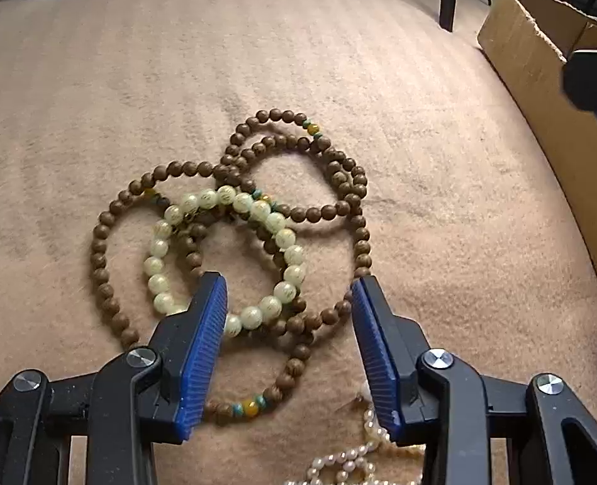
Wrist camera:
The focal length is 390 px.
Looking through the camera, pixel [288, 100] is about 8.0 inches away.
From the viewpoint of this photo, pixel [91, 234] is 5.8 inches away.
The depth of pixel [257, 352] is 5.5 inches.
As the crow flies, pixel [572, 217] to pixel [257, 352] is 8.0 inches.
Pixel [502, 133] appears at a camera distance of 8.8 inches.
